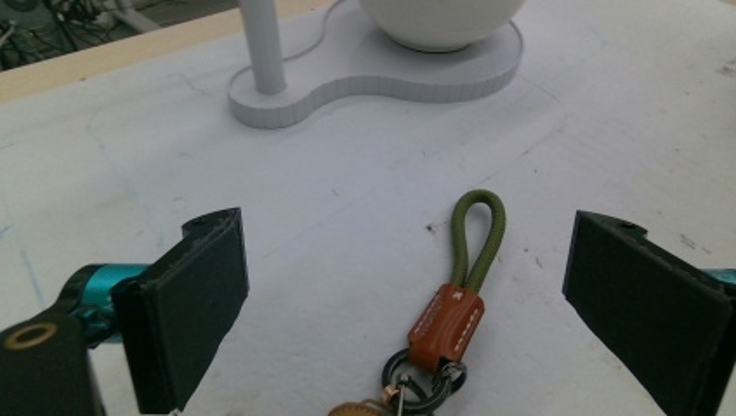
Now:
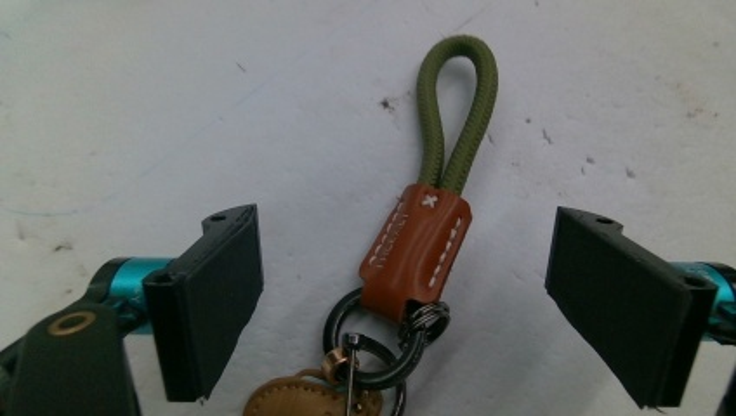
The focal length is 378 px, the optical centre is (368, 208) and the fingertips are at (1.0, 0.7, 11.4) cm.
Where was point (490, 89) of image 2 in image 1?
[501, 224]
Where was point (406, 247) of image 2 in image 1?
[441, 323]
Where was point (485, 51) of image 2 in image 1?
[497, 201]
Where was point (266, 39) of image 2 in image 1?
[352, 175]
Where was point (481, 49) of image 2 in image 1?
[495, 199]
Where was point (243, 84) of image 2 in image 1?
[335, 203]
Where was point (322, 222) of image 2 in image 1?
[382, 302]
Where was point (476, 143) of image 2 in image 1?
[489, 261]
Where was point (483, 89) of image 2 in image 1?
[496, 223]
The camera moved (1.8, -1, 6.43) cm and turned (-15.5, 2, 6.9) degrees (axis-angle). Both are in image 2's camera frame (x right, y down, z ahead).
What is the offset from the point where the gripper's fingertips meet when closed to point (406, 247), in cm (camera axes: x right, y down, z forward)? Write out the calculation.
Match in image 1: (441, 323)
Lens distortion: small
With the camera's turn undone = (441, 323) rotated by (15.5, -2, -6.9) degrees = (431, 209)
Parallax in y = 209 - 247 = -38 px
Pixels from centre = 209 - 208 = 1 px
Depth = (focal length * move down - pixels from centre * move ahead) / parallax = (378 * (-1) - 1 * 6.43) / (-38) = (-378 - 6.43) / (-38) = -384.43 / (-38) = 10.1 cm
Right of the camera = (x - centre x) * depth / focal length = (406 - 368) * 10.1 / 378 = 1.0 cm
Down from the camera = (y - centre y) * depth / focal length = (247 - 208) * 10.1 / 378 = 1.0 cm
From the fingertips = (right, down, depth) - fingertips = (1.0, 1.0, 10.1) - (1.0, 0.7, 11.4) = (0.0, 0.3, -1.3) cm
Would the fingertips close on that exact spot? yes
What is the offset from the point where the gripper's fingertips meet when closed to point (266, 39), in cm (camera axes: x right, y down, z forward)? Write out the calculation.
Match in image 1: (352, 175)
Lens distortion: small
With the camera's turn undone = (352, 175) rotated by (15.5, -2, -6.9) degrees = (327, 70)
Parallax in x = 327 - 266 = 61 px
Pixels from centre = 327 - 368 = -41 px
Depth = (focal length * move right - pixels from centre * move ahead) / parallax = (378 * 1.8 - (-41) * 6.43) / 61 = (680.4 - (-263.63)) / 61 = 944.03 / 61 = 15.5 cm
Right of the camera = (x - centre x) * depth / focal length = (266 - 368) * 15.5 / 378 = -4.2 cm
Down from the camera = (y - centre y) * depth / focal length = (39 - 208) * 15.5 / 378 = -6.9 cm
From the fingertips = (right, down, depth) - fingertips = (-4.2, -6.9, 15.5) - (1.0, 0.7, 11.4) = (-5.2, -7.6, 4.1) cm
Would the fingertips close on that exact spot? no
